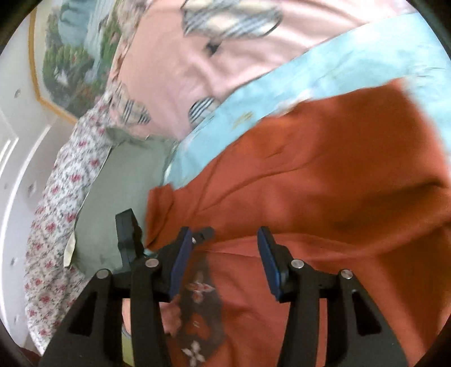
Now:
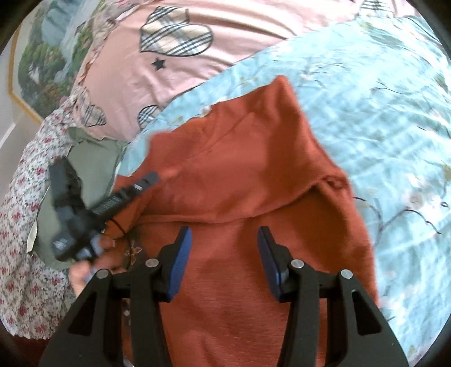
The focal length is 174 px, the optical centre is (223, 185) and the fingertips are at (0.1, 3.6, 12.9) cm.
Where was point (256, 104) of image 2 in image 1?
[363, 111]
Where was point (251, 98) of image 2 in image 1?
[355, 102]
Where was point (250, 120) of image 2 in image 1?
[355, 131]
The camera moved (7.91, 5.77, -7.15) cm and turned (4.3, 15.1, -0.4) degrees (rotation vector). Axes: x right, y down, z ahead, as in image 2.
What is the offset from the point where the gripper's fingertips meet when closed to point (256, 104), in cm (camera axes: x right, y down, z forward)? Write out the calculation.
Match in image 1: (363, 111)
Lens distortion: too large to triangulate
Estimated depth ≈ 27.2 cm
Right of the camera ≈ 5.6 cm
Down from the camera ≈ -13.9 cm
From the fingertips = (right, down, depth) - fingertips = (5.6, -13.9, 27.2) - (0.1, 3.6, 12.9) = (5.5, -17.5, 14.3) cm
If I closed now, would that point be between the fingertips? no
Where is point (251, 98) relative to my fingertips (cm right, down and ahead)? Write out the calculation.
Match in image 1: (355, 102)
Lens distortion: too large to triangulate
Estimated depth ≈ 28.7 cm
Right of the camera ≈ 5.1 cm
Down from the camera ≈ -15.9 cm
From the fingertips = (right, down, depth) - fingertips = (5.1, -15.9, 28.7) - (0.1, 3.6, 12.9) = (5.0, -19.5, 15.8) cm
If I closed now, would that point be between the fingertips? no
